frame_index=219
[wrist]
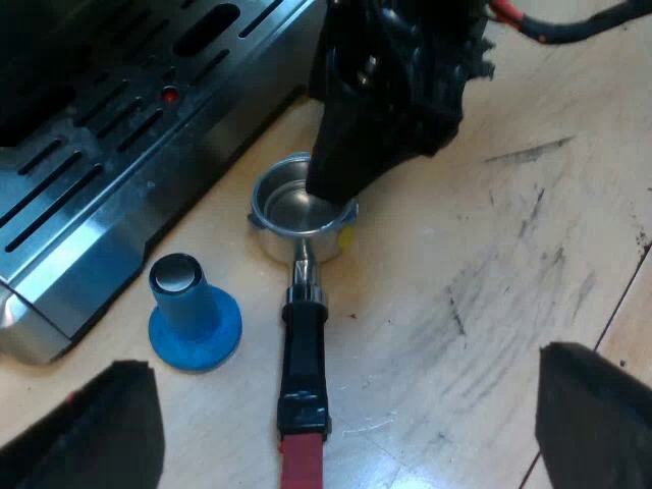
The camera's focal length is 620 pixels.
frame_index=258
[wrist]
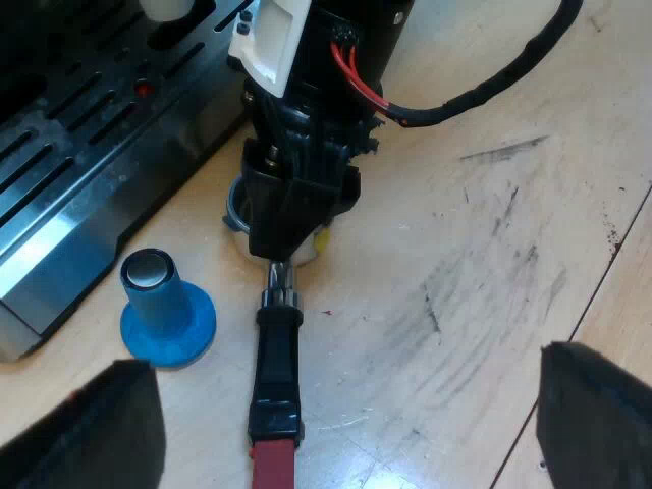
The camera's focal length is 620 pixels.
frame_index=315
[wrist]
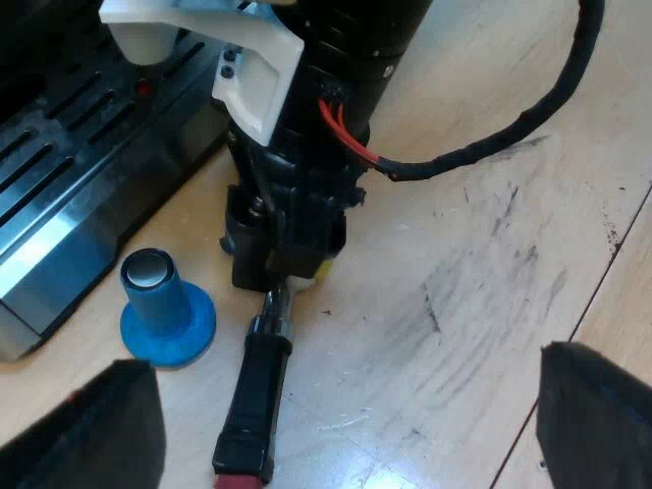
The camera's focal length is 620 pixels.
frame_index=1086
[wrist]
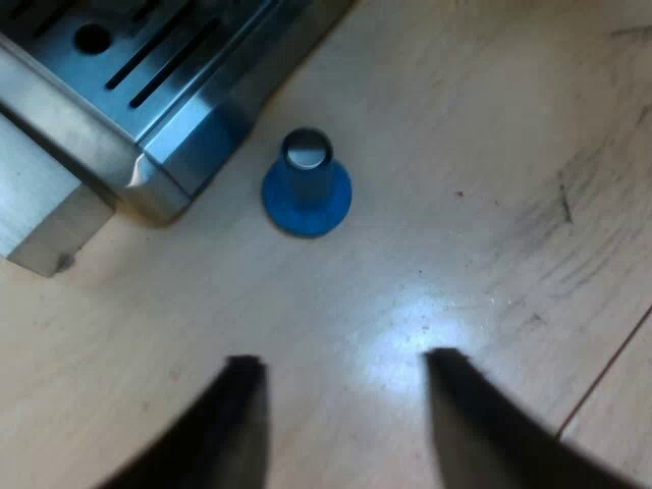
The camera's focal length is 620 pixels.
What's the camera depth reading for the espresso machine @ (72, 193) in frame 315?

~32.2 cm

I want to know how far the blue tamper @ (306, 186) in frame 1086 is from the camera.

~29.9 cm

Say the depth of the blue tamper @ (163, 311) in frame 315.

~30.3 cm

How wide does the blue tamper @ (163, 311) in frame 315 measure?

~4.8 cm

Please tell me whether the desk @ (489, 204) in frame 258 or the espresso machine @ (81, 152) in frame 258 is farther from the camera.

the desk

